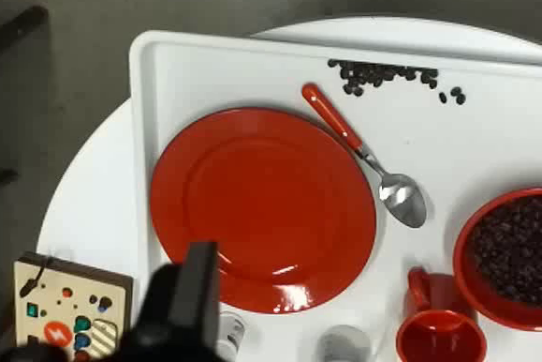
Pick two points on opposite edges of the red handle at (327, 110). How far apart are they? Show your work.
Actual size ≈ 8.7 cm
Edge pixels: (305, 85), (359, 147)
Size in pixels = sqrt((359 - 305)^2 + (147 - 85)^2) = 82 px
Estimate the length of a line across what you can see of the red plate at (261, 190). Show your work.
Actual size ≈ 25.3 cm
Edge pixels: (177, 135), (351, 281)
Size in pixels = sqrt((351 - 177)^2 + (281 - 135)^2) = 227 px
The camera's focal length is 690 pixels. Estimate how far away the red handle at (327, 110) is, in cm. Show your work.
Depth = focal length * actual size / size in pixels = 690 * 8.7 / 82 = 73.2 cm
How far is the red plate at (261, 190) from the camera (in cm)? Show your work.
Depth = focal length * actual size / size in pixels = 690 * 25.3 / 227 = 76.9 cm
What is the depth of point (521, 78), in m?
0.661
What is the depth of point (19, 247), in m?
1.940
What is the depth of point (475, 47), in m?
0.661
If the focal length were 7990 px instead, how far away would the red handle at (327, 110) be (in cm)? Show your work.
Depth = focal length * actual size / size in pixels = 7990 * 8.7 / 82 = 847.7 cm
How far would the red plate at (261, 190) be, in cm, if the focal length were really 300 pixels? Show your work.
Depth = focal length * actual size / size in pixels = 300 * 25.3 / 227 = 33.4 cm
